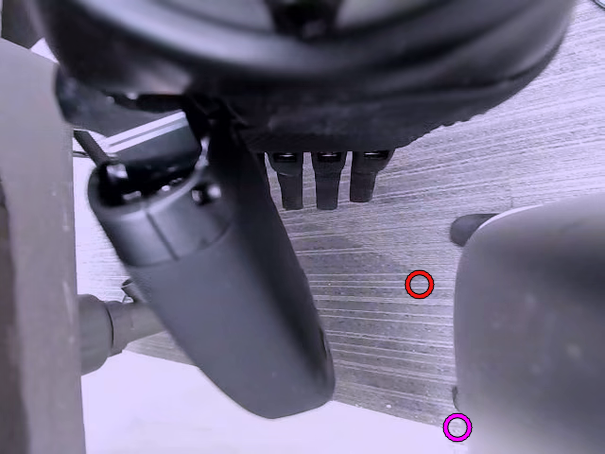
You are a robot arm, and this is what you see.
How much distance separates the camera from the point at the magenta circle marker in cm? 57 cm.
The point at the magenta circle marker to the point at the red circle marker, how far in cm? 29 cm.
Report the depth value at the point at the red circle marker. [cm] 60 cm.
